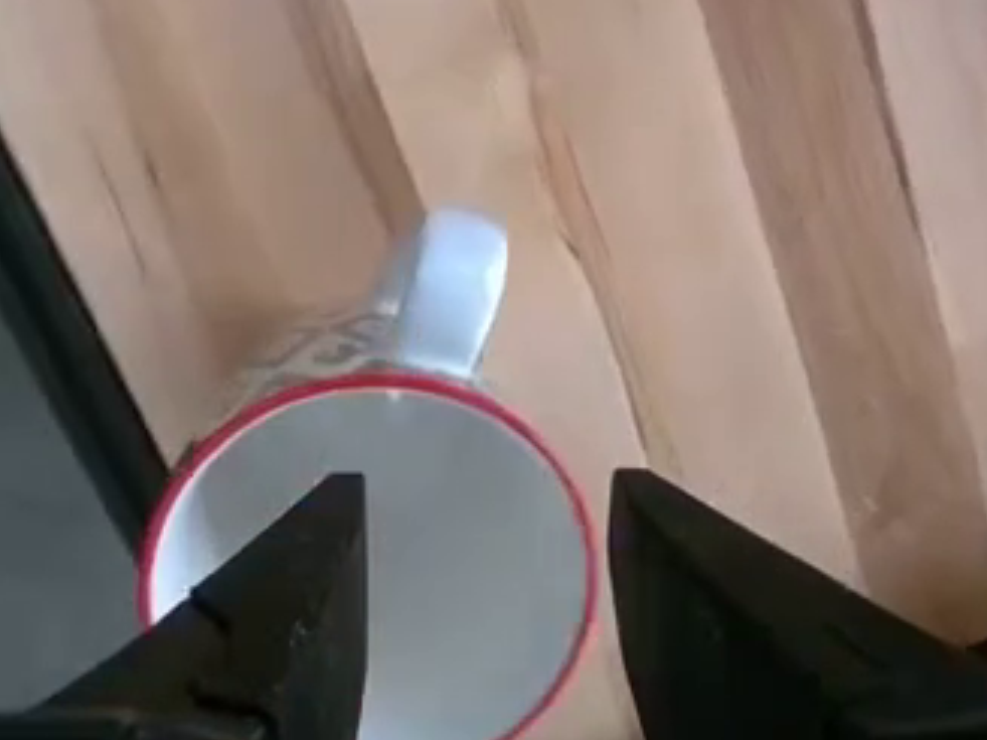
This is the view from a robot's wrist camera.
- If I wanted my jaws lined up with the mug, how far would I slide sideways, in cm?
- left by 1.8 centimetres
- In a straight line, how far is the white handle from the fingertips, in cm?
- approx. 7.4 centimetres
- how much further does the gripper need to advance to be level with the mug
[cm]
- approx. 6.1 centimetres
